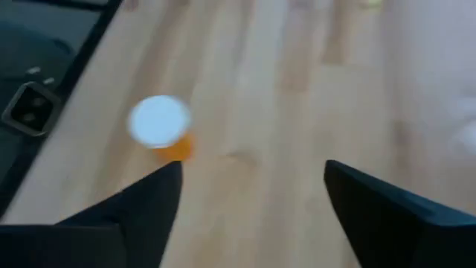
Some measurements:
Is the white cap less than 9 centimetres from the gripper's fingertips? no
